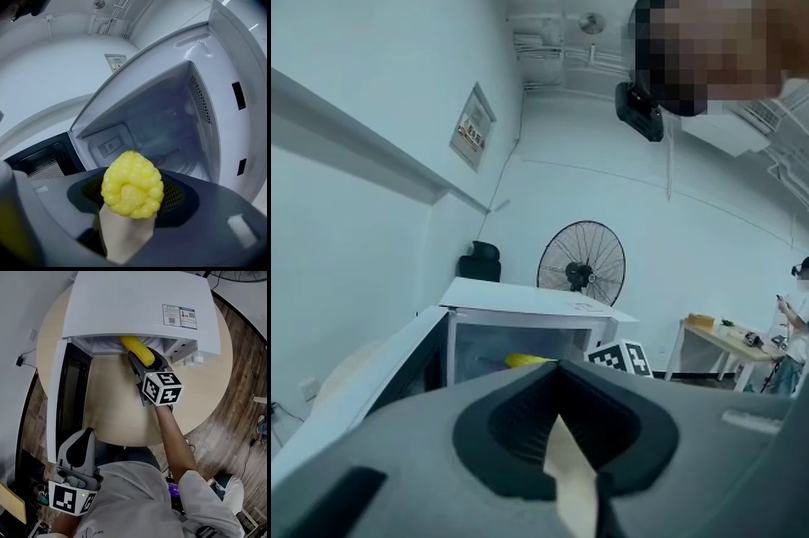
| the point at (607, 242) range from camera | 4.2 feet |
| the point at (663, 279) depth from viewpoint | 5.7 feet |
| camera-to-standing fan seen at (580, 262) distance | 4.2 feet |
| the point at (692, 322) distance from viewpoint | 5.2 feet |
